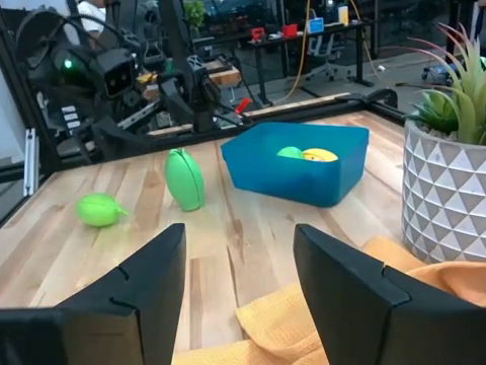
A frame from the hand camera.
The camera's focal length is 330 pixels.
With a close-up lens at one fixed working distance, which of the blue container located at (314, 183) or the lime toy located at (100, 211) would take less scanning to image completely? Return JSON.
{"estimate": "the lime toy"}
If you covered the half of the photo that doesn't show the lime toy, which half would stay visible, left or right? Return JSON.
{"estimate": "left"}
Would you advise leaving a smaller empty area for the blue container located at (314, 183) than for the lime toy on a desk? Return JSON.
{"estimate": "no"}
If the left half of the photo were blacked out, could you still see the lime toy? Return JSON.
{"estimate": "no"}
